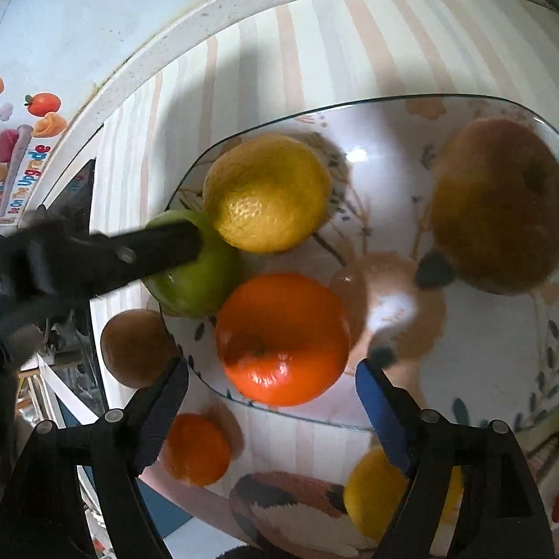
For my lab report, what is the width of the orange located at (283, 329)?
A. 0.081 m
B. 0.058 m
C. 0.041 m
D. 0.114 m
B
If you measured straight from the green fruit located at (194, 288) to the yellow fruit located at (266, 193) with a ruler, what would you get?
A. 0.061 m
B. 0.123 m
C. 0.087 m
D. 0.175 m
A
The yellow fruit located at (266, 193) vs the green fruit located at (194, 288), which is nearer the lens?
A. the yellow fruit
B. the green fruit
A
